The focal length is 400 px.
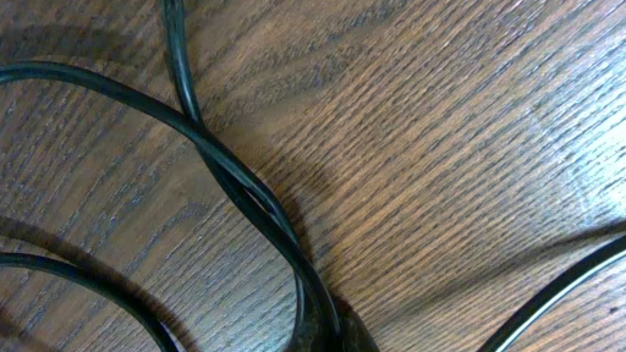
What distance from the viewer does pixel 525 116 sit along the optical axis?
2.89 inches

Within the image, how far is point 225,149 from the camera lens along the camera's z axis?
0.283 ft

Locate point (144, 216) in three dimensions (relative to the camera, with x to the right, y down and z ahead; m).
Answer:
(-0.040, 0.010, 0.098)

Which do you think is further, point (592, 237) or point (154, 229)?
point (154, 229)

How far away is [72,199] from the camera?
0.329 ft

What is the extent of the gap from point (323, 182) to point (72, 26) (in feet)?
0.203

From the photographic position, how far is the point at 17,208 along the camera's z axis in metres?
0.104

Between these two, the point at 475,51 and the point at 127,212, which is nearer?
the point at 475,51

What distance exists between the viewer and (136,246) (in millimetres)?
101

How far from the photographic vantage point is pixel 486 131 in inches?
2.98

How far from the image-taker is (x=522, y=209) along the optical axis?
7.9 cm

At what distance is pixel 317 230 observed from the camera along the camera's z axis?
0.090 meters

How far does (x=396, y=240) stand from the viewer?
3.40 inches

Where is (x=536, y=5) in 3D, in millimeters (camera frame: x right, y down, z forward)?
(39, -30, 68)

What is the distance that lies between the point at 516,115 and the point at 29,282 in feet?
0.423

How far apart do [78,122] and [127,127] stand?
0.040 ft

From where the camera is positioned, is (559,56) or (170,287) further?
(170,287)

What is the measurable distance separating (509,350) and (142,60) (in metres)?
0.105

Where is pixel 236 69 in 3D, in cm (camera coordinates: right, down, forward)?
(-1.5, -2.2, 8.2)

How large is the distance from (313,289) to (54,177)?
2.68 inches

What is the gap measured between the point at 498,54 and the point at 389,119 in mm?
23
